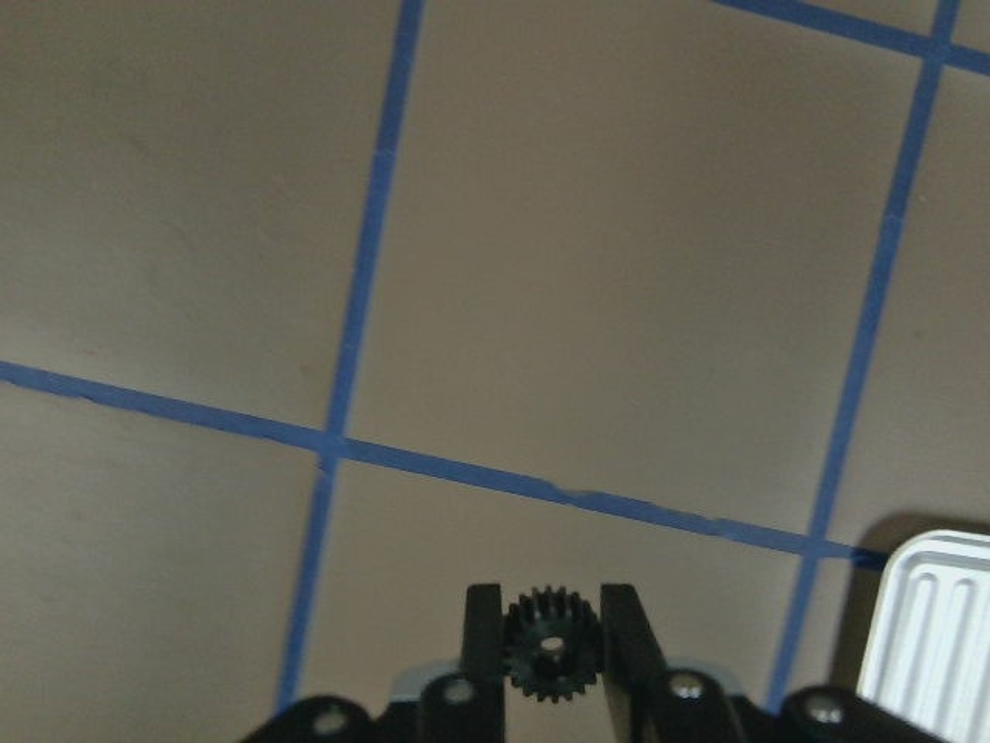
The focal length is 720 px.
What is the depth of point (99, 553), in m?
0.34
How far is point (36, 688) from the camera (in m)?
0.35
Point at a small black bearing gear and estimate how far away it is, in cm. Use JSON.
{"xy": [551, 627], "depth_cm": 14.7}
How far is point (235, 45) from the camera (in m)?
0.32
